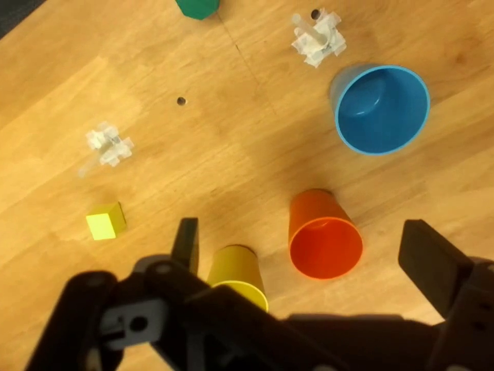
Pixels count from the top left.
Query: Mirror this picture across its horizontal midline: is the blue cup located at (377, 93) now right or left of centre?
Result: right
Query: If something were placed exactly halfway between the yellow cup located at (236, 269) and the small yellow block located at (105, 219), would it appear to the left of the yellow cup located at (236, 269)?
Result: yes
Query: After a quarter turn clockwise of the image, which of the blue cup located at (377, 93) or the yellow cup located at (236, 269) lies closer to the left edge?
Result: the yellow cup
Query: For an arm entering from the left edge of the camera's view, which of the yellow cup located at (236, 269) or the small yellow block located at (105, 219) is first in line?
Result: the small yellow block
